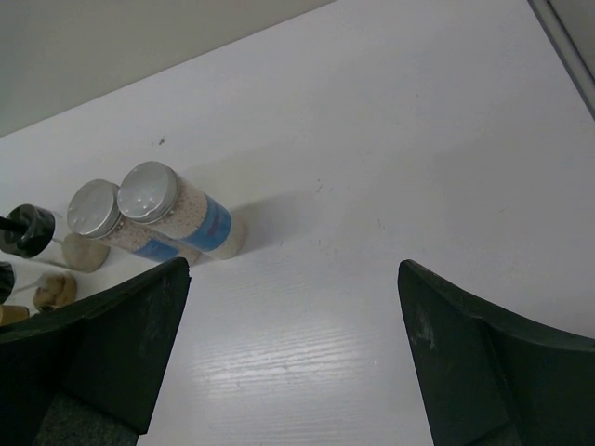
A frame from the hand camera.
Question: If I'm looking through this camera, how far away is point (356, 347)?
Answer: 36.6 cm.

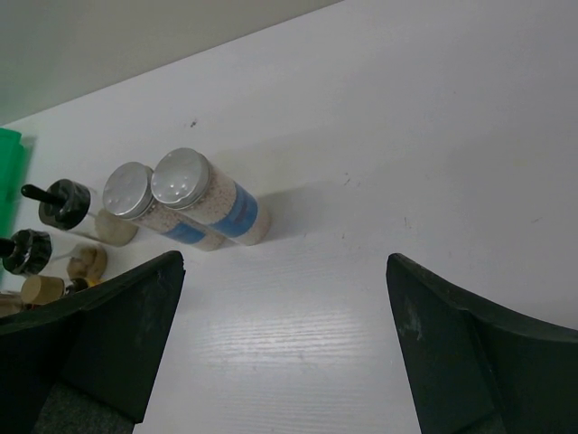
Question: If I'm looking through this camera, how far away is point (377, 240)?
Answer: 39.0 cm.

